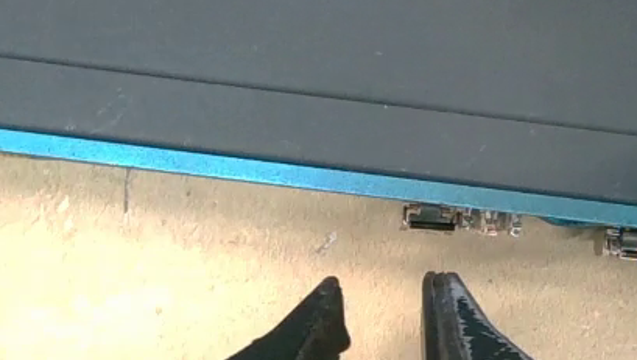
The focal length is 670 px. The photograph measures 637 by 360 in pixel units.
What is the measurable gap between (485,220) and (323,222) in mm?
52

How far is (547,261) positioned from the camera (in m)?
0.183

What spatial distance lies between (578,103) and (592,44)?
1.5 centimetres

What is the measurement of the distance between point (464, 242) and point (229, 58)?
0.268ft

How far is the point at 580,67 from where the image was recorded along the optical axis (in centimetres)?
14.8

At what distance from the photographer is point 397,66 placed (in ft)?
0.501

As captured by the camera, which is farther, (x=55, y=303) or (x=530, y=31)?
(x=55, y=303)

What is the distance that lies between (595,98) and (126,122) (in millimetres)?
107

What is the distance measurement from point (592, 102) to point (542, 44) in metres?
0.018

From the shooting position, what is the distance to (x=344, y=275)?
0.189m

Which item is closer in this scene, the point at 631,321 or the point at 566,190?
the point at 566,190

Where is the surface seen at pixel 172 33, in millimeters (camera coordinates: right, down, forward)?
(-32, -33, 159)

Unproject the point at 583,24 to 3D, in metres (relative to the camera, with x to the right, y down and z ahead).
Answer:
(0.062, -0.037, 0.149)

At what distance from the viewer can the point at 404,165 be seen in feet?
0.492

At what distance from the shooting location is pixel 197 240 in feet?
0.635

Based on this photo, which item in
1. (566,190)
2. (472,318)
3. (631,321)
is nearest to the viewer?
(472,318)

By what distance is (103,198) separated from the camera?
197 millimetres

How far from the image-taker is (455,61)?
0.151 meters

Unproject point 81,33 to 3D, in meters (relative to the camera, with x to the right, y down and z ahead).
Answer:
(-0.052, -0.033, 0.161)

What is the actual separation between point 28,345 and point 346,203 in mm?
94

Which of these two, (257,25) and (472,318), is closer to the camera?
(472,318)

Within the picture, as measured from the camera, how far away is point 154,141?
15.6 cm

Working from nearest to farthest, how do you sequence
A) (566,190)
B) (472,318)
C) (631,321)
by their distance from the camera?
(472,318) → (566,190) → (631,321)
